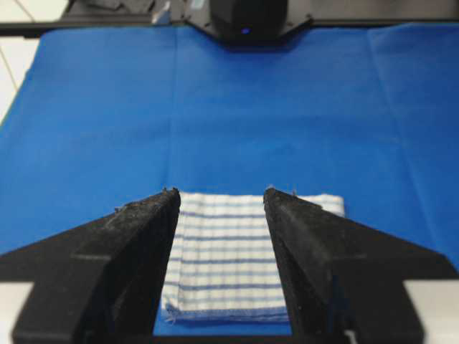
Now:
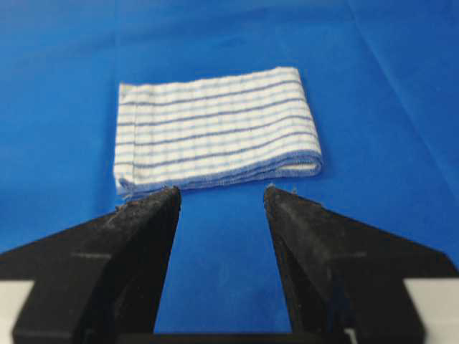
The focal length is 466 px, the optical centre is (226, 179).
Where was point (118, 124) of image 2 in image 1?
hidden
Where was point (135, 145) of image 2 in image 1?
[182, 262]
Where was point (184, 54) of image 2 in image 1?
[234, 158]
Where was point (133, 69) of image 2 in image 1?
[185, 167]
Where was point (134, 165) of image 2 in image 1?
[180, 288]
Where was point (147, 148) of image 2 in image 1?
[193, 268]
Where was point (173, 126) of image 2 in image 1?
[218, 244]
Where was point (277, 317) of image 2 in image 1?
out of view
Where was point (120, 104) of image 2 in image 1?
hidden
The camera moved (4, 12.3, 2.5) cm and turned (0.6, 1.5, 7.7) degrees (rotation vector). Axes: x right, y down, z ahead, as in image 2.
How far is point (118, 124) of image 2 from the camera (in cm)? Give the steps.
Match in image 1: hidden, so can't triangulate
Estimated depth ~ 44.5 cm
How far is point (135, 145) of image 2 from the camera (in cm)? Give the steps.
Match in image 1: (182, 262)
Lens distortion: small
Corrected for the turn = (182, 262) rotated by (-0.6, -1.5, -7.7) degrees = (182, 273)
Shift in y = 273 - 145 = 128 px
Pixels from centre = 273 - 179 = 94 px
Depth = (focal length * move down - pixels from centre * move ahead) / shift = (466 * 12.3 - 94 * 2.5) / 128 = (5731.8 - 235) / 128 = 5496.8 / 128 = 42.9 cm
